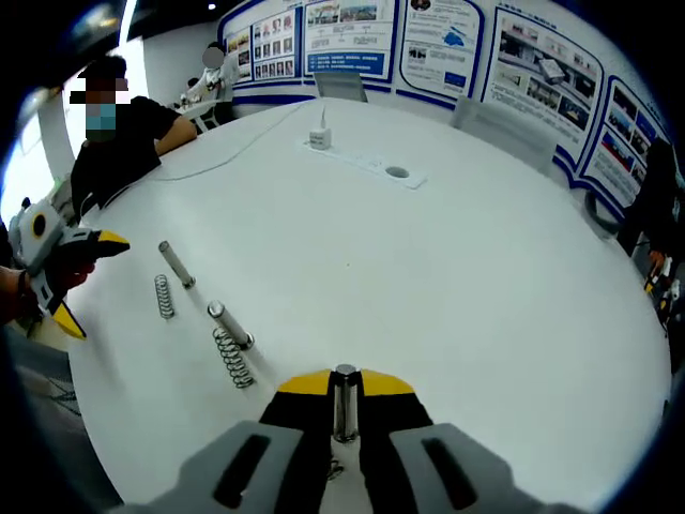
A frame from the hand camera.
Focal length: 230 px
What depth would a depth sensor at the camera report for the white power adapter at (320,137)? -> about 37.7 cm
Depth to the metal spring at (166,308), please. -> about 17.1 cm
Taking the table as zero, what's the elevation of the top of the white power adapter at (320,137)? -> about 4.3 cm
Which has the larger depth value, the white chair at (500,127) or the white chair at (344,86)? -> the white chair at (344,86)
